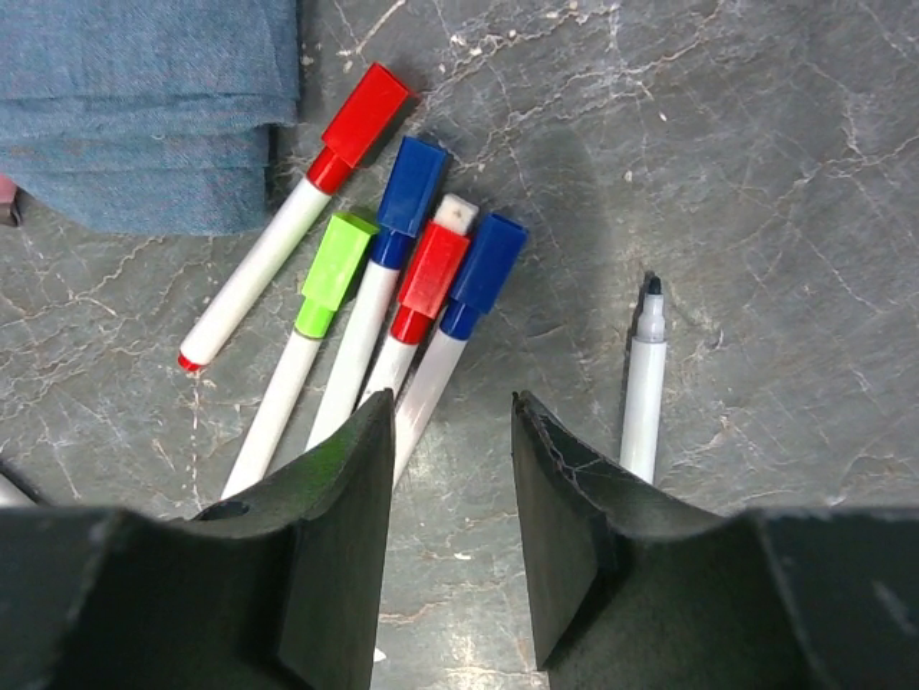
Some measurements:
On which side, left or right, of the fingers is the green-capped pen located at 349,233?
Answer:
My answer: left.
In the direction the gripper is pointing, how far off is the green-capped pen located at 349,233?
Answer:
3.4 centimetres forward.
